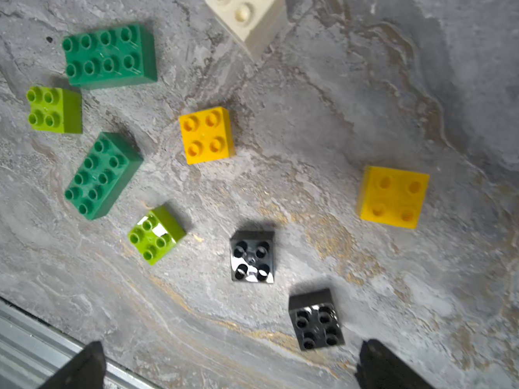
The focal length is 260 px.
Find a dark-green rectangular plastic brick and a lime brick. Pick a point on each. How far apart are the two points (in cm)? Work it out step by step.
Dark-green rectangular plastic brick: pixel (109, 55), depth ≈ 18.6 cm
Lime brick: pixel (156, 234), depth ≈ 20.3 cm
Offset in the image plane ≈ 12.3 cm
Depth offset = 20.3 − 18.6 = 1.7 cm
Straight-line distance = √(offset in the image plane² + depth offset²) = √(12.3² + 1.7²) = 12.4 cm
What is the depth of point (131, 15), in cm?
19.6
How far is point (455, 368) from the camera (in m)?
0.19
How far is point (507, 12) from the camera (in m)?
0.15
